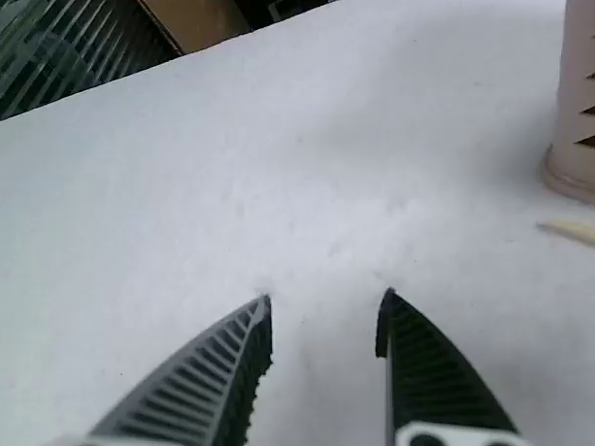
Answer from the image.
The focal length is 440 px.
Q1. What distance separates the point at <205, 98> from the camera, in metres? Round it.
A1. It's roughly 0.35 meters from the lens.

Q2. Which one is more distant from the lens: the point at <110, 351> or the point at <341, 389>?
A2. It would be the point at <110, 351>.

Q3. Need depth of the point at <65, 194> from the camera. (Unit: metres) Round it.
A3. It's roughly 0.36 meters from the lens.

Q4. which is deeper the point at <16, 325> or the point at <211, 312>
A4. The point at <16, 325> lies farther out.

Q5. Could you check if the point at <471, 63> is closer to the camera than 0.1 meters? (Y/N)
A5. N

